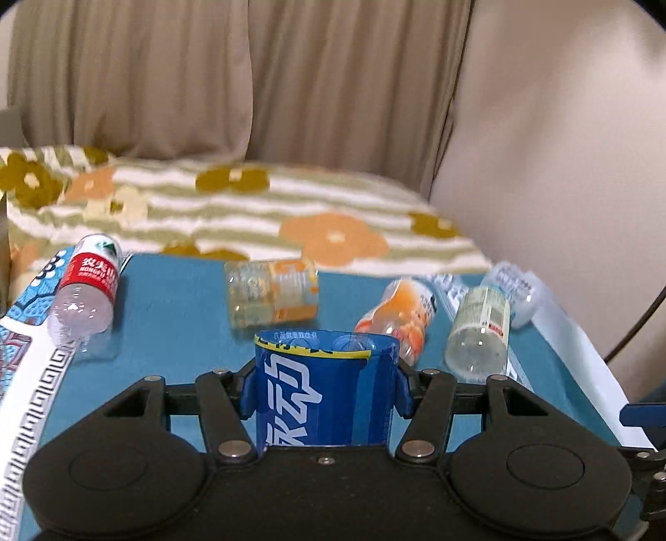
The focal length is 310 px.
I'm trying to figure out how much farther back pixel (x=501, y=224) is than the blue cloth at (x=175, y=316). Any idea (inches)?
Something like 25.0 in.
